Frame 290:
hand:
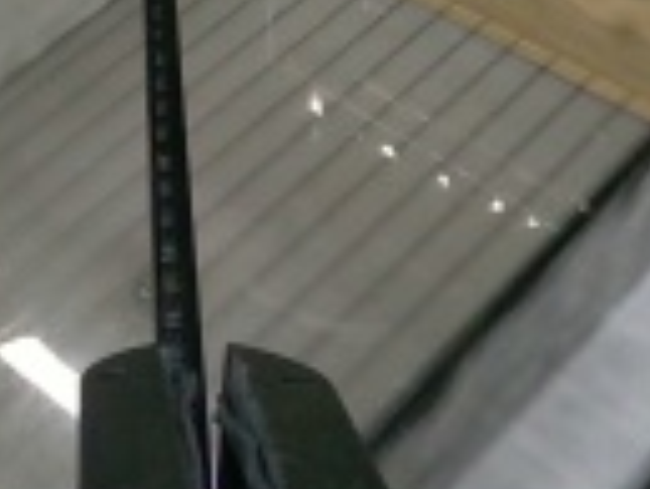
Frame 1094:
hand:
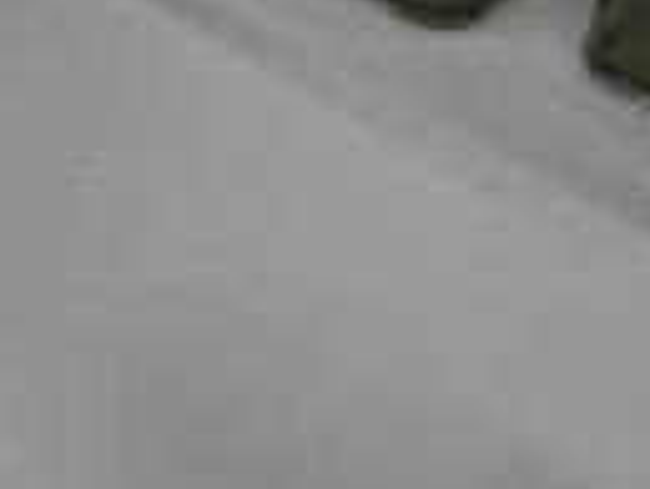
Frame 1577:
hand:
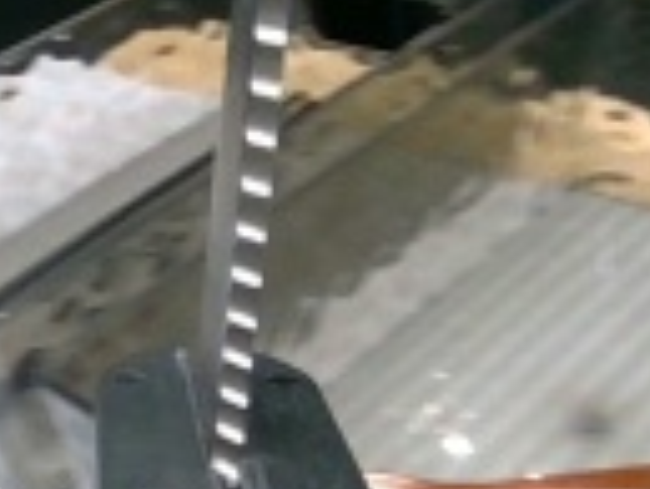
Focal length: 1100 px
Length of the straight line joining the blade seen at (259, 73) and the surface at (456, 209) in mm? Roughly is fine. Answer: approx. 311mm
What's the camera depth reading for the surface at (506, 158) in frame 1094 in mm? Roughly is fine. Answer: approx. 206mm
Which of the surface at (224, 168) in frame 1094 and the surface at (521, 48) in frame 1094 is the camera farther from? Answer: the surface at (521, 48) in frame 1094
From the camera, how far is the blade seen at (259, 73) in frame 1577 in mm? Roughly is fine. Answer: approx. 84mm
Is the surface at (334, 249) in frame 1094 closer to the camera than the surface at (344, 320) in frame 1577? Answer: yep
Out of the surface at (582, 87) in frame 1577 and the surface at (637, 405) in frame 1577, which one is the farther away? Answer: the surface at (582, 87) in frame 1577
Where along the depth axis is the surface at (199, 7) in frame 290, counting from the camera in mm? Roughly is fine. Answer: approx. 296mm
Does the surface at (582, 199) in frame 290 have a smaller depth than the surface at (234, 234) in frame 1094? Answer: nope
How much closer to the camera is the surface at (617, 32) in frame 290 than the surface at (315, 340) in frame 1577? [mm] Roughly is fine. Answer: 68mm
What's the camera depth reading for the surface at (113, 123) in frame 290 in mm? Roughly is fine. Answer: approx. 271mm
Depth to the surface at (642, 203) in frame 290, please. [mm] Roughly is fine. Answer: approx. 204mm
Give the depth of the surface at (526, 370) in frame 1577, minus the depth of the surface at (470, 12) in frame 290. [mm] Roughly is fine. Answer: 63mm
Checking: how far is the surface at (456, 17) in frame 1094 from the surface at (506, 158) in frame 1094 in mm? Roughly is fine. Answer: approx. 40mm
